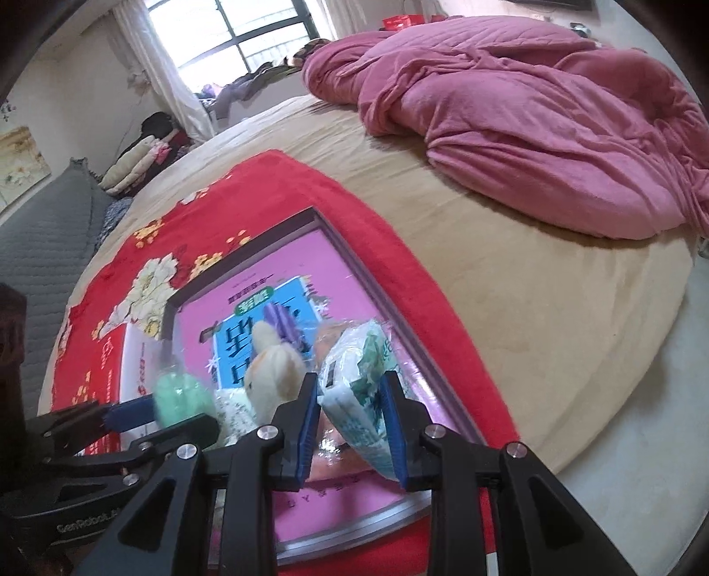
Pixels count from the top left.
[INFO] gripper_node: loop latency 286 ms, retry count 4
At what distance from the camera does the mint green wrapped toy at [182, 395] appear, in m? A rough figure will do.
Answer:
approximately 0.14 m
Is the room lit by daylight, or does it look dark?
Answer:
Lit by daylight
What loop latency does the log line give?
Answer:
The log line gives a loop latency of 286 ms.
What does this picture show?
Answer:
A black robotic gripper is over a shallow box of small items, including a plush toy and a patterned packet, on a bed with a red floral cloth.
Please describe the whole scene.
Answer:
A black gripper reaches over a shallow, dark-rimmed box with a pink-purple inside, which holds a cream plush toy and some packaged items. The box rests on a red floral cloth on a bed with a beige cover, and a bunched-up pink blanket lies further back. A bright window with pale curtains and a pile of clothes or fabric are in the background.
